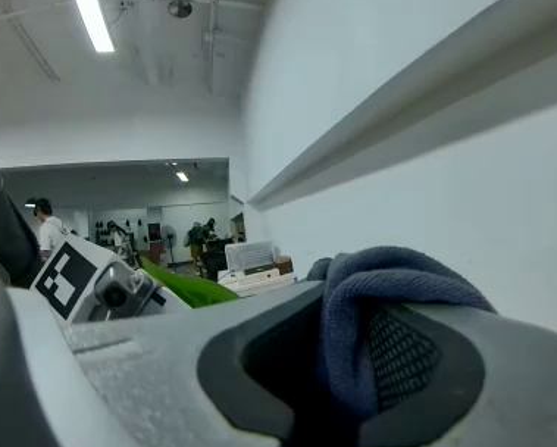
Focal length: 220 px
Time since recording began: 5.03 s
Question: Along the viewing direction, how far away is the spot at pixel x=316, y=237?
Answer: 1335 millimetres

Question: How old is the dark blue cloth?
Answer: Can't tell from the photo.

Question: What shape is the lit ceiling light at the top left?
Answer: It is a long, narrow rectangle.

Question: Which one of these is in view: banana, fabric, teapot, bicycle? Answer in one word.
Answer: Fabric

Question: Now determine: the spot at pixel x=143, y=184 or the dark blue cloth @ x=388, y=281, which is farther from the camera?
Answer: The spot at pixel x=143, y=184

Question: How far from the camera would you say the spot at pixel x=441, y=5 is?
Answer: 200 millimetres

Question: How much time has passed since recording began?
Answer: 5.03 s

